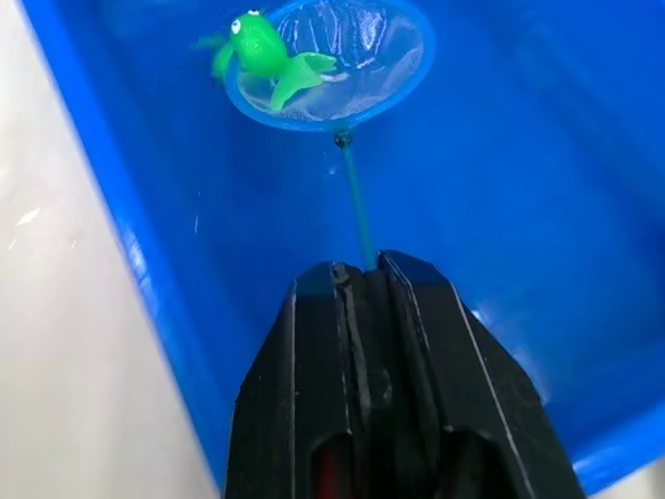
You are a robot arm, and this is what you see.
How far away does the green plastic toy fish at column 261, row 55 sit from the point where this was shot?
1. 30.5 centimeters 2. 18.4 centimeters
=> 2. 18.4 centimeters
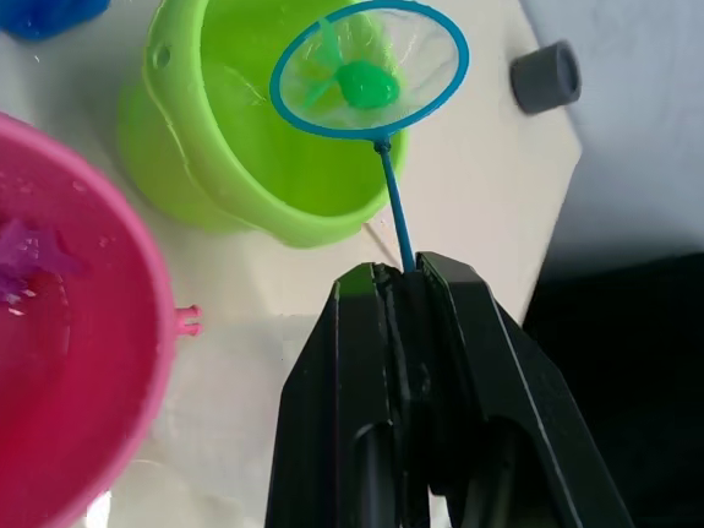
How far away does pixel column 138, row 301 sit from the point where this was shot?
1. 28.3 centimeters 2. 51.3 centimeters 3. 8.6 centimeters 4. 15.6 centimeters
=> 4. 15.6 centimeters
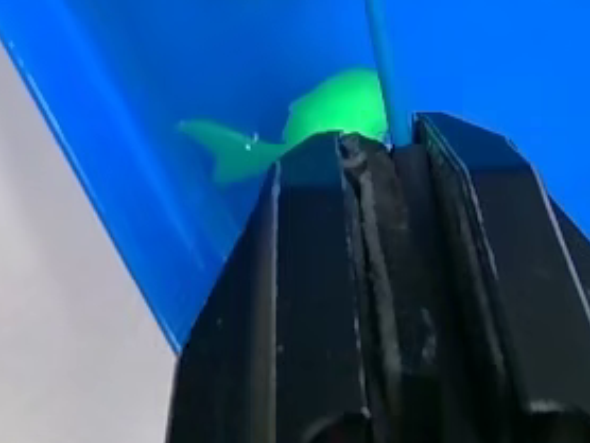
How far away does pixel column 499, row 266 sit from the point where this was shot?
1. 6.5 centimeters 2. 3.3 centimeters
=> 1. 6.5 centimeters
